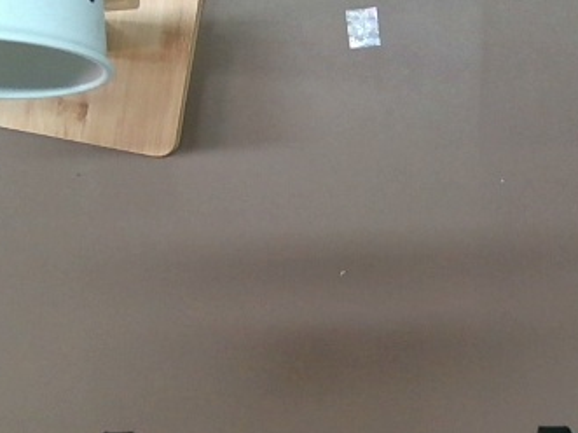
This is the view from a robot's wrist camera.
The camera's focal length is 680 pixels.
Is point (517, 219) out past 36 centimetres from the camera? yes
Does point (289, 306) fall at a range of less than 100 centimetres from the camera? yes
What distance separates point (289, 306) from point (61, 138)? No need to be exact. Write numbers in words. twenty-two centimetres
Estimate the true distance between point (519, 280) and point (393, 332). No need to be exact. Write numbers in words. eleven centimetres
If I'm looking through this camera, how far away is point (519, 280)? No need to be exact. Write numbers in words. fifty-three centimetres
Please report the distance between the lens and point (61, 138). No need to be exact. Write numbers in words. fifty-five centimetres
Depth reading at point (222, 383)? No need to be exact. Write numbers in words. fifty-seven centimetres
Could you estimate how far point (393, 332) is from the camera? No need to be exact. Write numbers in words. fifty-four centimetres
